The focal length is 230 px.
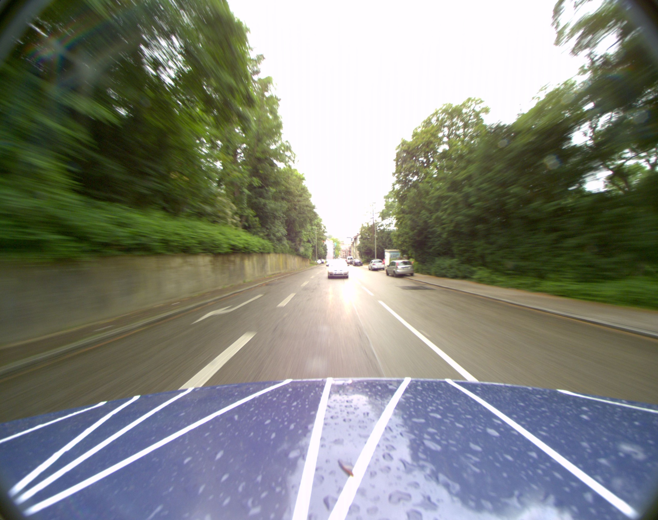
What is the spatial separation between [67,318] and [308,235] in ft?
136

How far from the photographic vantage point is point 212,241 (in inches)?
456

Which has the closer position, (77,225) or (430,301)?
(77,225)

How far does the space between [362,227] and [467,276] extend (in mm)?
50133

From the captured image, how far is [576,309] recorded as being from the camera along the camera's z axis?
6.92 meters

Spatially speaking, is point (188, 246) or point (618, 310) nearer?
point (618, 310)

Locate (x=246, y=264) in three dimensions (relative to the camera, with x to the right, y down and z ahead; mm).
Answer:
(-5947, 170, 16387)

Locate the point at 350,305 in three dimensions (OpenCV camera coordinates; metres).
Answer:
(0.72, 1.54, 8.35)

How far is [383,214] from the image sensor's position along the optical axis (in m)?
57.2

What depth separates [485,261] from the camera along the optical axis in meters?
12.6

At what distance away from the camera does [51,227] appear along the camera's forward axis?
503cm

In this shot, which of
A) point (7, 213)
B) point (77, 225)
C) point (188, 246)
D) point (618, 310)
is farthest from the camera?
point (188, 246)

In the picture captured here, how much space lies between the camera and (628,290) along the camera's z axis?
6535 mm

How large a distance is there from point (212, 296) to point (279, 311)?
194 inches

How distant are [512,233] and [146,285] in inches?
568

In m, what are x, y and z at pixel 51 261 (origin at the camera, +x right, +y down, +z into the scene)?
(-6.02, -0.03, 5.00)

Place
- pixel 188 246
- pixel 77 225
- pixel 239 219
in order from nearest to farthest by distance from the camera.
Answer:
pixel 77 225 < pixel 188 246 < pixel 239 219

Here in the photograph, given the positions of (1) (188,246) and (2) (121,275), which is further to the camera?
(1) (188,246)

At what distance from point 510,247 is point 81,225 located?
14787 mm

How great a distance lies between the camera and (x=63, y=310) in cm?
533

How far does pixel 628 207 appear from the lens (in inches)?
262

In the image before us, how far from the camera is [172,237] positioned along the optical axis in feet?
29.0

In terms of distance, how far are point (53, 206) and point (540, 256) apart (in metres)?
15.1
